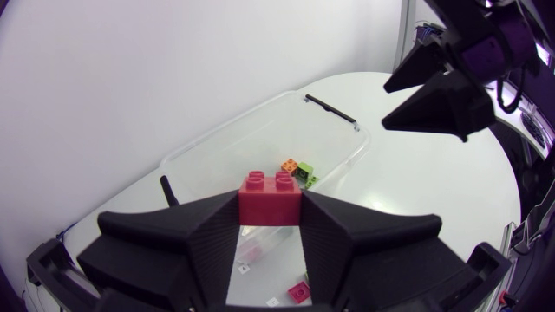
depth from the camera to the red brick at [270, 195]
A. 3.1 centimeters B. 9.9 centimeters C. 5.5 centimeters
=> B.
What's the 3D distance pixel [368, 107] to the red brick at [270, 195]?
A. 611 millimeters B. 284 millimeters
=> A.
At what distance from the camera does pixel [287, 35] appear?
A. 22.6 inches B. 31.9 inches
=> A.
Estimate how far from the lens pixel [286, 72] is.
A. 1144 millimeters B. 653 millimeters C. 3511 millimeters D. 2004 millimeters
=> B.
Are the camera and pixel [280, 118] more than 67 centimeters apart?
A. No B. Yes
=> A.
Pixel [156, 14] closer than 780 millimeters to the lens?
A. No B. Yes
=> B.
